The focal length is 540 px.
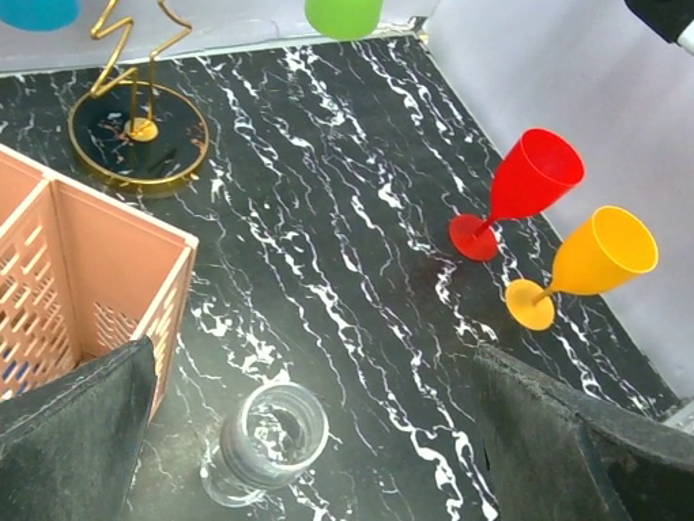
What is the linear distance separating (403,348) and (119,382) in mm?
514

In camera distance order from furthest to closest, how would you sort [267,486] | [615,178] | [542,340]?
[615,178] > [542,340] > [267,486]

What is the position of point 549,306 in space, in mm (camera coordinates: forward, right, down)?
(724, 269, 62)

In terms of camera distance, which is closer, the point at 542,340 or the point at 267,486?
the point at 267,486

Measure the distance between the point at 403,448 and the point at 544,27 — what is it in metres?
0.624

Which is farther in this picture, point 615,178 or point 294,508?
point 615,178

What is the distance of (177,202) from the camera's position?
60.6 cm

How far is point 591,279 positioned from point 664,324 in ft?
0.793

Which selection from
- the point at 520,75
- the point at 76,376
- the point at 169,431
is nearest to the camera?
the point at 76,376

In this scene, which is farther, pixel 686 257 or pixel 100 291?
pixel 686 257

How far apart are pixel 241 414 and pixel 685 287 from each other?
2.111 ft

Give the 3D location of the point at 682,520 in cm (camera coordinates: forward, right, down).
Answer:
(6.3, 3.9, 3.0)

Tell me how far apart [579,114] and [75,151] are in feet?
2.176

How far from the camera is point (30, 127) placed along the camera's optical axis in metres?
0.587

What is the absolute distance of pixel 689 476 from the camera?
0.062m

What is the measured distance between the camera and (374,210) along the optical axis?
705 millimetres

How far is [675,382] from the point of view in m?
0.749

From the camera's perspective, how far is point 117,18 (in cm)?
65.9

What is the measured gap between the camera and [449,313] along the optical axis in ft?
2.175

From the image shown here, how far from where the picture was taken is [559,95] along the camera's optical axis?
0.796 m

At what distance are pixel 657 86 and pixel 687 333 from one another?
32.6 cm

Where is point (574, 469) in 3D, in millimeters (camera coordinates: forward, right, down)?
(88, 38, 35)

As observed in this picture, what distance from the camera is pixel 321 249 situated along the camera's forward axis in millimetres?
644
